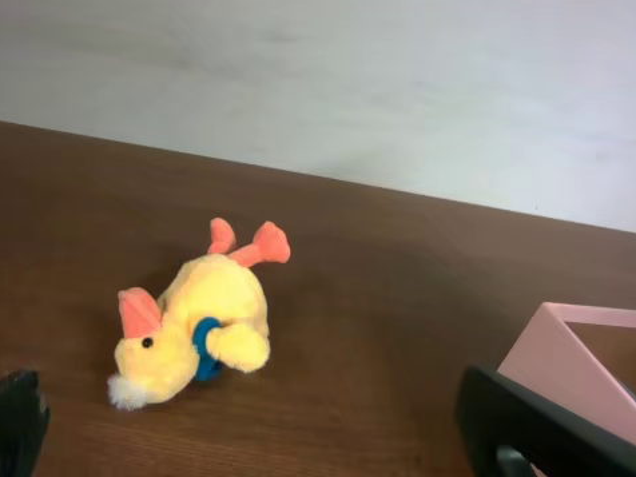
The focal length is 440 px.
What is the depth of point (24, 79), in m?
0.602
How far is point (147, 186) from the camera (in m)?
0.519
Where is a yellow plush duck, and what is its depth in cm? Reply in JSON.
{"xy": [195, 330], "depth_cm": 26.9}
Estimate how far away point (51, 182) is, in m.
0.492
